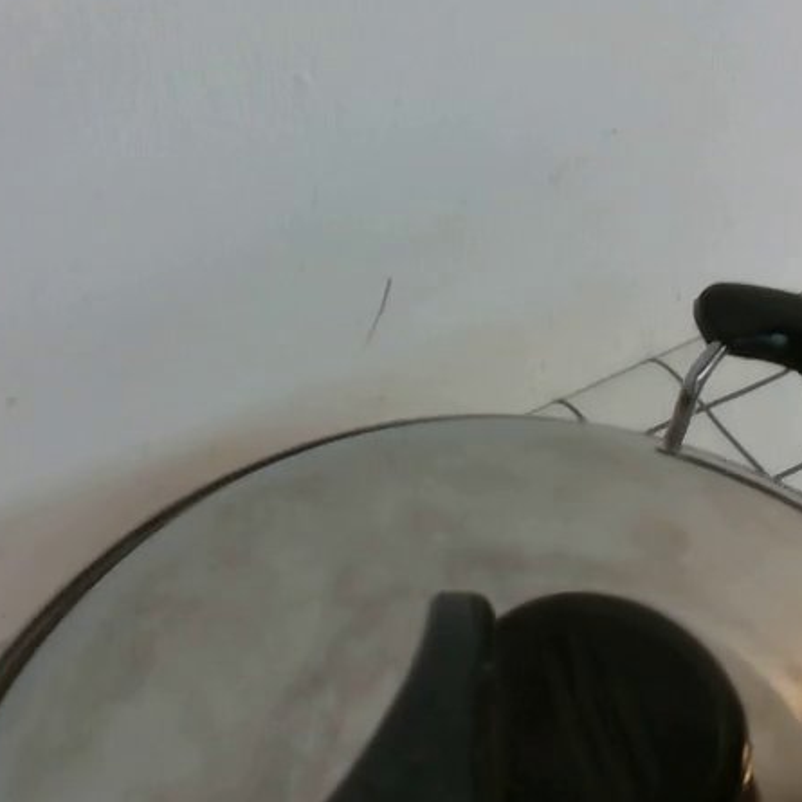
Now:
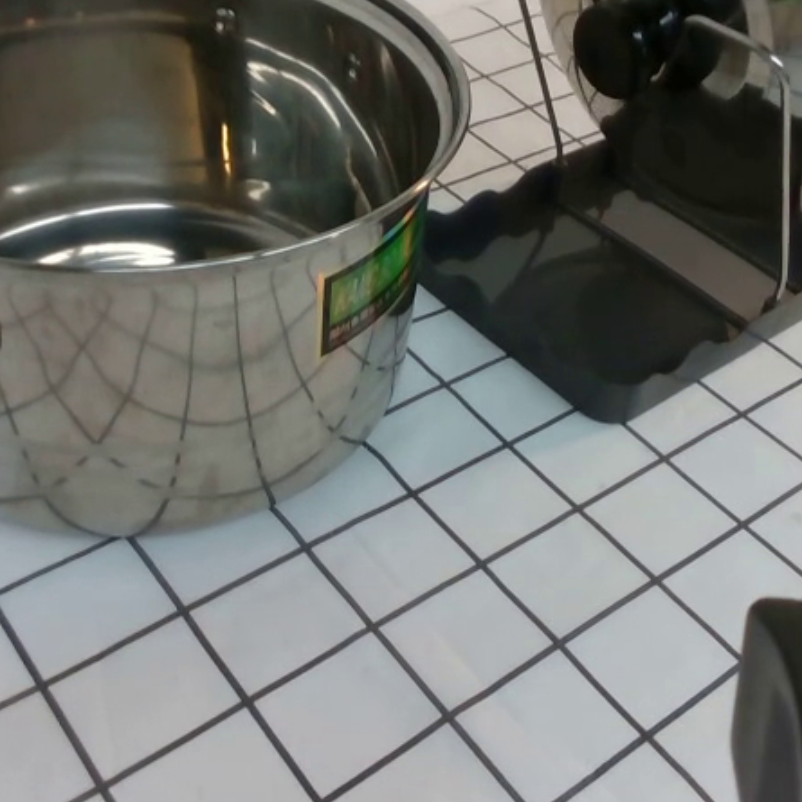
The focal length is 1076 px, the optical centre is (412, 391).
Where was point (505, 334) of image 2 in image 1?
out of view
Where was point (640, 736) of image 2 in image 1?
out of view
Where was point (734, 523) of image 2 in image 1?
out of view
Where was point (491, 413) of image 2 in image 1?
out of view
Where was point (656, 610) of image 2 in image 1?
out of view
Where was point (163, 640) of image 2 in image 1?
out of view
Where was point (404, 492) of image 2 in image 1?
out of view
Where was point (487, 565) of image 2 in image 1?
out of view
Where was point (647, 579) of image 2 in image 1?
out of view
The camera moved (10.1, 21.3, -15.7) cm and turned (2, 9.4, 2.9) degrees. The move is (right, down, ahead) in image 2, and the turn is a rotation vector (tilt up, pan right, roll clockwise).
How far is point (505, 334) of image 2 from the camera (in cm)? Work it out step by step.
Same point in image 1: out of view, so can't triangulate
Depth by eye: about 45.2 cm
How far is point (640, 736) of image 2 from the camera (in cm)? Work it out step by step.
Same point in image 1: out of view, so can't triangulate
Depth by eye: about 33.4 cm
